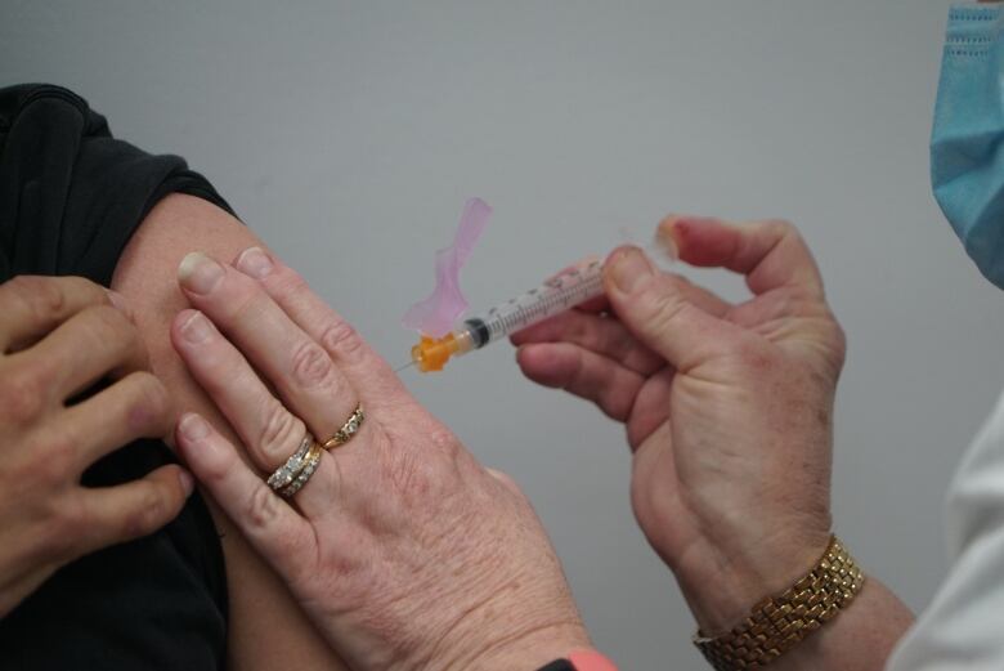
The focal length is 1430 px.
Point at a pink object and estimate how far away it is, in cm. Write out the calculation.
Pixel: (448, 276)
Edges: (425, 334), (482, 200)
Size in the image = sqrt((482 - 425)^2 + (334 - 200)^2) = 146 px
Real size: about 4.3 cm
Depth = focal length * real size / size in the image = 1430 * 4.3 / 146 = 42.1 cm
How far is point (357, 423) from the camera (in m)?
0.38
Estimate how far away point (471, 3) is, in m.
0.50
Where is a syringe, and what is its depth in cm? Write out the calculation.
Pixel: (511, 316)
Edges: (413, 362), (601, 272)
Size in the image = sqrt((601 - 413)^2 + (362 - 272)^2) = 208 px
Real size: about 6.5 cm
Depth = focal length * real size / size in the image = 1430 * 6.5 / 208 = 44.7 cm
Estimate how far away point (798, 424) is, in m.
0.44
